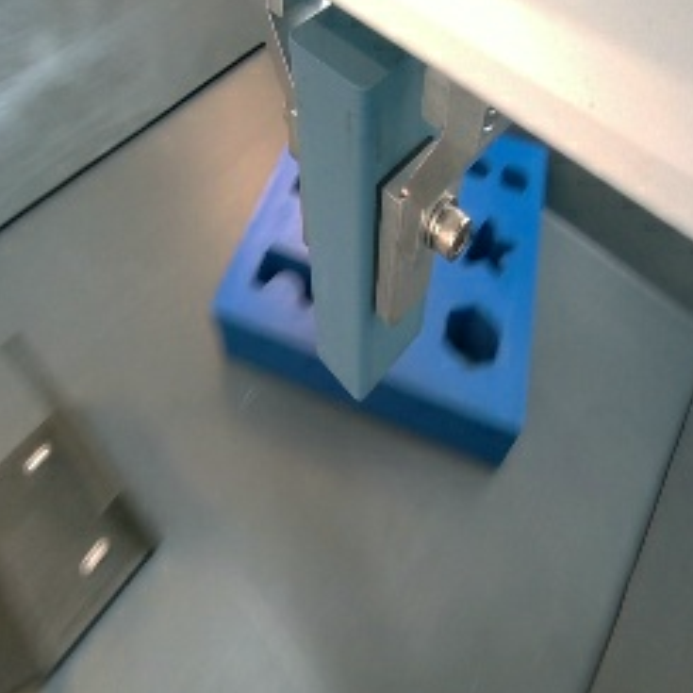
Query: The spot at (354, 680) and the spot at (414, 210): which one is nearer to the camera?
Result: When the spot at (354, 680) and the spot at (414, 210) are compared by distance to the camera, the closer is the spot at (414, 210).
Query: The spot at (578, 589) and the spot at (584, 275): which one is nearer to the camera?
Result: When the spot at (578, 589) and the spot at (584, 275) are compared by distance to the camera, the closer is the spot at (578, 589).
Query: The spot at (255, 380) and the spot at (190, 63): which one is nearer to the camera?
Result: When the spot at (255, 380) and the spot at (190, 63) are compared by distance to the camera, the closer is the spot at (255, 380).
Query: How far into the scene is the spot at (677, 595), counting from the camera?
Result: The z-distance from the camera to the spot at (677, 595) is 27.4 cm.
